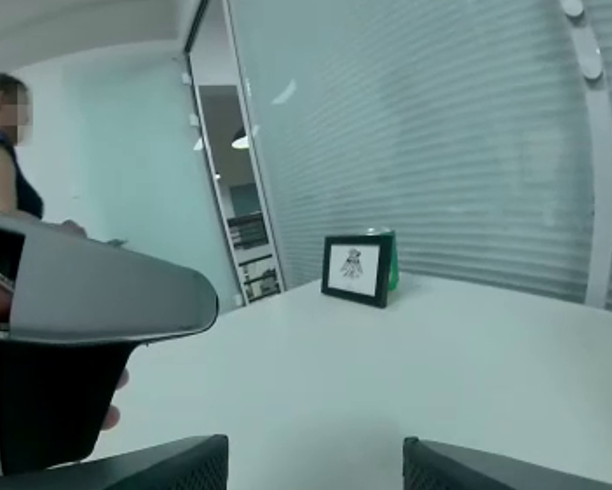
Can you measure point 391,459 to point 332,342? In cm, please. Tell me briefly.

From point 391,459 to point 332,342 it is 18.0 cm.

How much more depth does point 529,253 have than point 455,384? In cm, please. Tell me briefly.

The difference in camera distance, point 529,253 minus point 455,384, is 16.7 cm.

How much distance separates the camera from point 354,394? In cm, please. Tell me briefly.

From where the picture was taken, point 354,394 is about 21.0 cm away.

is point 391,459 more distant from the lens than point 178,119
True or false?

false

Point 332,342 vs point 426,349: is the first one nearer the camera? True or false?

false

Quick check: how far is point 426,349 from point 354,394? In cm, please. Tell me briefly.

From point 426,349 to point 354,394 it is 10.1 cm.

